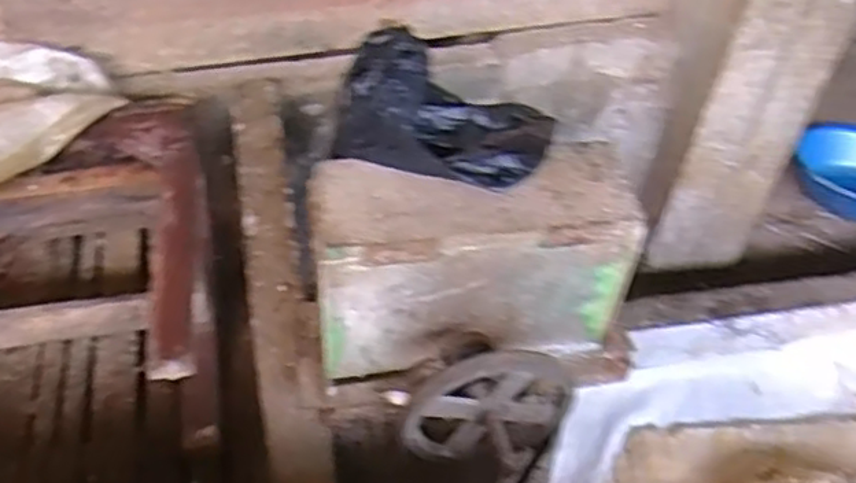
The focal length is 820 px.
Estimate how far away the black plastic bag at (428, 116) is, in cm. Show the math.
Edge pixels: (342, 85), (555, 125)
True size ≈ 24.0 cm
Size in pixels = sqrt((555 - 342)^2 + (125 - 85)^2) = 217 px
Depth = focal length * true size / size in pixels = 820 * 24.0 / 217 = 90.7 cm
